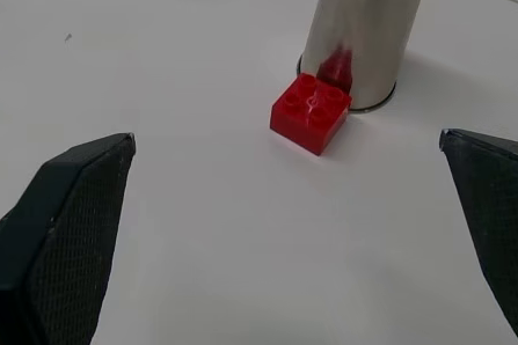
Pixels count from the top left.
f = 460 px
Estimate how far from the lens the block at (309, 111) is. I need it in inches.
8 inches.

Does the block at (309, 111) measure less than 0.51 inches from side to side? Write 1 for yes and 0 for no.
0

